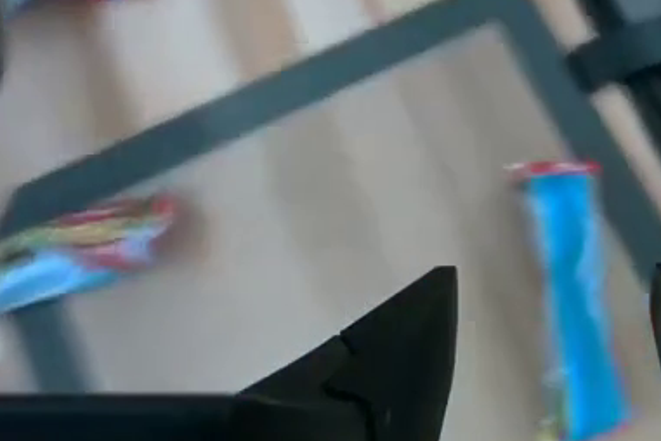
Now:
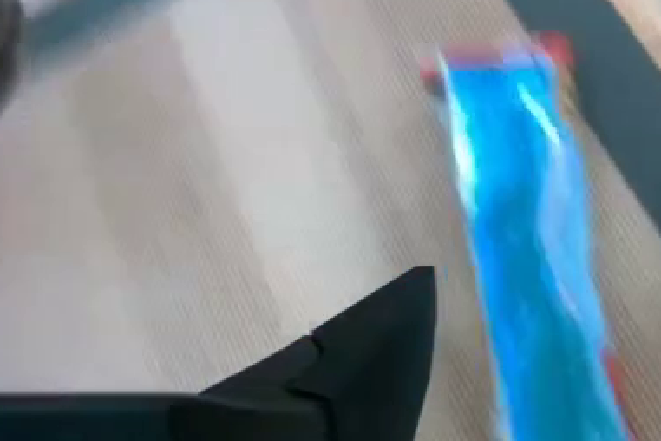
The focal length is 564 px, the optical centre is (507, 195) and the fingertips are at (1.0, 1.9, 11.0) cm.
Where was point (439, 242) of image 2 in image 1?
[519, 281]
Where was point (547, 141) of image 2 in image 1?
[584, 222]
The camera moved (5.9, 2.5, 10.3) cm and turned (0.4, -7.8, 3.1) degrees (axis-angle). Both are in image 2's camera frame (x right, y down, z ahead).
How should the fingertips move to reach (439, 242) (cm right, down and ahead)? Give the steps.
In image 1: (519, 281)
Lens distortion: small
Corrected for the turn = (519, 281) rotated by (-0.4, 7.8, -3.1) degrees = (601, 283)
Parallax in x = 601 - 439 = 162 px
Pixels from centre = 601 - 507 = 94 px
Depth = (focal length × move right - pixels from centre × move ahead) / parallax = (564 × 5.9 - 94 × 10.3) / 162 = (3327.6 - 968.2) / 162 = 2359.4 / 162 = 14.6 cm
Right of the camera = (x - centre x) × depth / focal length = (439 - 507) × 14.6 / 564 = -1.8 cm
Down from the camera = (y - centre y) × depth / focal length = (242 - 195) × 14.6 / 564 = 1.2 cm
From the fingertips = (right, down, depth) - fingertips = (-1.8, 1.2, 14.6) - (1.0, 1.9, 11.0) = (-2.8, -0.7, 3.6) cm
Between the fingers? no
